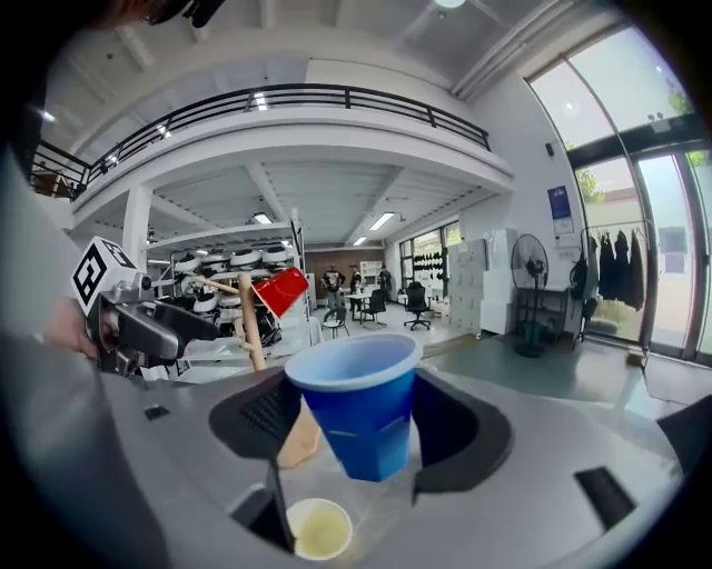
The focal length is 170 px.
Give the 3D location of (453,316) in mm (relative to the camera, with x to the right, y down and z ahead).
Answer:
(2010, 645, 3298)

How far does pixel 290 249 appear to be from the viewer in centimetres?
161.3

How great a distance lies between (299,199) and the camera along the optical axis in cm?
294.9

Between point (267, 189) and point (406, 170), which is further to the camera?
point (267, 189)

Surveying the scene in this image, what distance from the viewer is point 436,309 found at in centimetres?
425.0

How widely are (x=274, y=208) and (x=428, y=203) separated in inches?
132.78

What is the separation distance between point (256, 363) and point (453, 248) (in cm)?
370.5

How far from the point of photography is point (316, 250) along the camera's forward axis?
4977 millimetres

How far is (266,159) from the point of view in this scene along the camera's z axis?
139.4 centimetres

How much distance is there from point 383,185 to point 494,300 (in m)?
2.674

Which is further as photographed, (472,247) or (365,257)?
(365,257)

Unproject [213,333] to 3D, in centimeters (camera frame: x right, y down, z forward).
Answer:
(-20.6, 6.7, 18.6)

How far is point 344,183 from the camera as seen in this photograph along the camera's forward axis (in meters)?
2.580

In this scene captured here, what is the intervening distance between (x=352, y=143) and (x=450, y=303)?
134.07 inches

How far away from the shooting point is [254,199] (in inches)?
102.30

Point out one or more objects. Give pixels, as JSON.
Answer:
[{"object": "blue cup", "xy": [357, 403]}]

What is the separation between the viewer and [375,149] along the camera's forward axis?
146.6cm

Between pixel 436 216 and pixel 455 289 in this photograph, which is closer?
pixel 455 289
